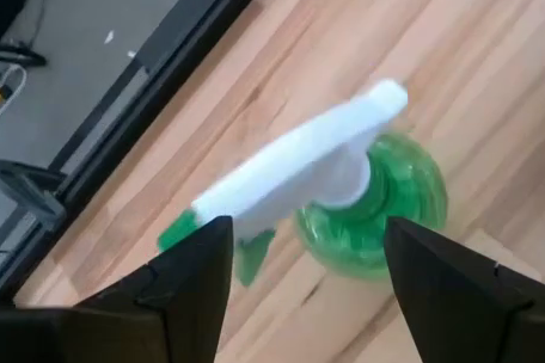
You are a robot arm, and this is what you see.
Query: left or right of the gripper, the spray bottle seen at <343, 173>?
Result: right
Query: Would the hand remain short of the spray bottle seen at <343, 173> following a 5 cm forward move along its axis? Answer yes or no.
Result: No
